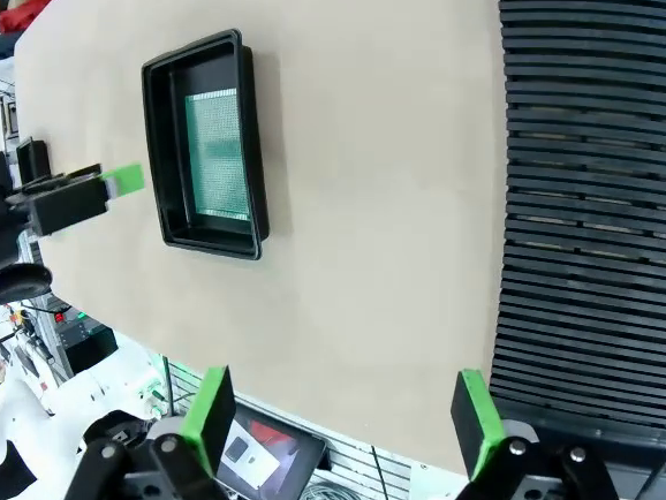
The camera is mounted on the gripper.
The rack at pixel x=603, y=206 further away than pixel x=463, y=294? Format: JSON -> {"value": false}
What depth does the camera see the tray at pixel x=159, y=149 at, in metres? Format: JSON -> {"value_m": 0.380}
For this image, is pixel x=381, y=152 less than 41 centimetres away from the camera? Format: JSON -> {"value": true}
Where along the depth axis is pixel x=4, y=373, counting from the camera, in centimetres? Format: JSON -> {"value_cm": 224.6}
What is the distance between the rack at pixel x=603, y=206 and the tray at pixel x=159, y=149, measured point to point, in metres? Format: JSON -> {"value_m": 0.380}
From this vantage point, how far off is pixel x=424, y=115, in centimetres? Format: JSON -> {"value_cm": 25.7}
